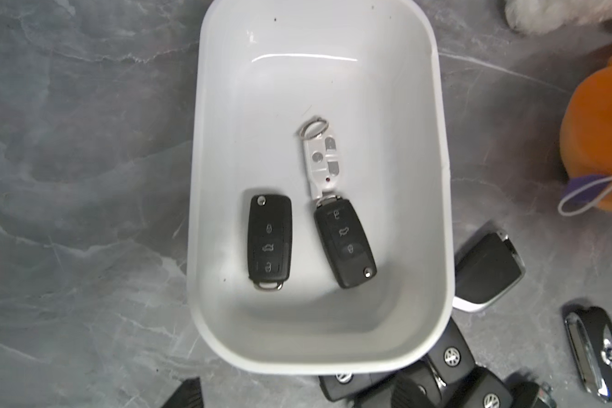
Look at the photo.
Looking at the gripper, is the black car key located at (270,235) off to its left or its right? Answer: left
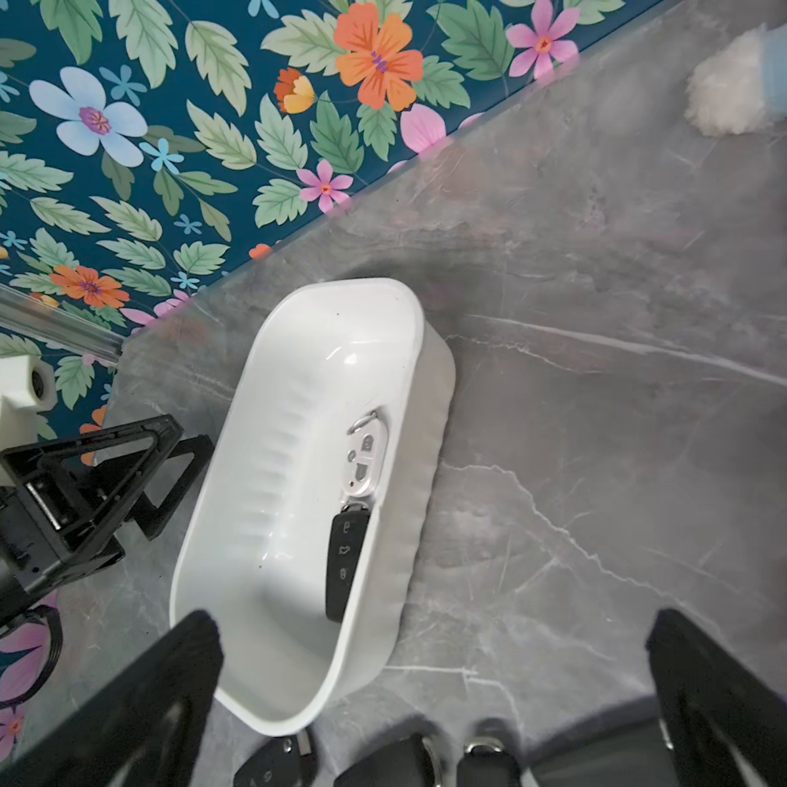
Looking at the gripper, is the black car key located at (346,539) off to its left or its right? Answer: left
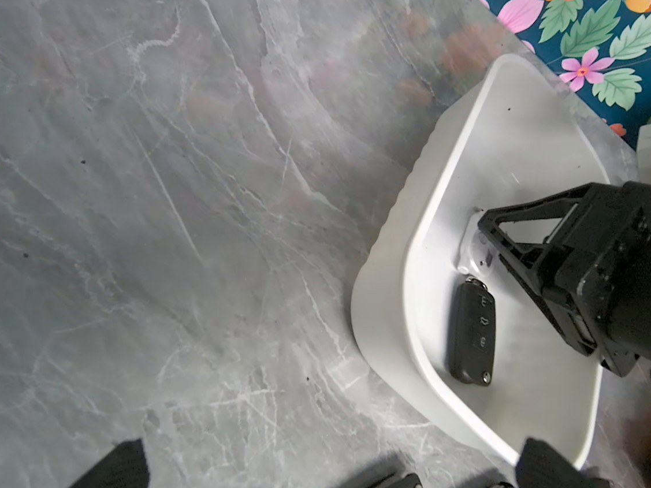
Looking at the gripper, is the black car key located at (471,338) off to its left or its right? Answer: right
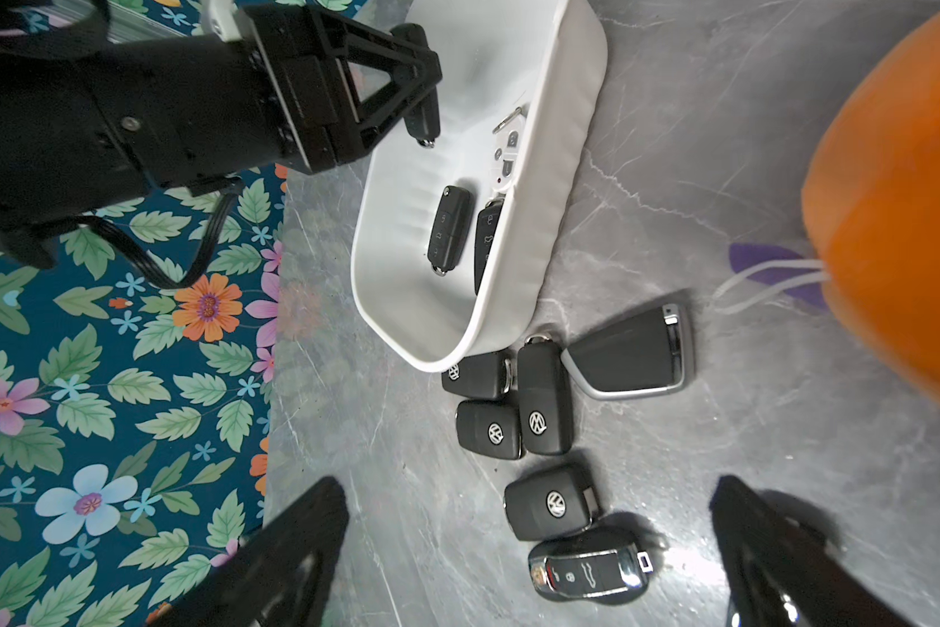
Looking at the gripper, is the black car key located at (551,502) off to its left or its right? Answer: right
